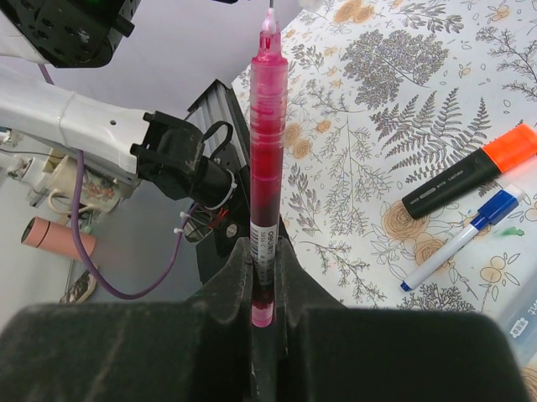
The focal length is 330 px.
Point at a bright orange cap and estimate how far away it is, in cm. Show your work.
Location: (509, 150)
Edge pixels: (505, 134), (522, 162)
Size in pixels = √((522 − 505)² + (162 − 134)²) = 33 px
Physical size ≈ 2.5 cm
Depth = focal length × physical size ÷ size in pixels = 330 × 2.5 ÷ 33 = 25.0 cm
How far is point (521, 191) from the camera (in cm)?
23.7
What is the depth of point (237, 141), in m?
0.543
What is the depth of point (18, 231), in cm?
217.6
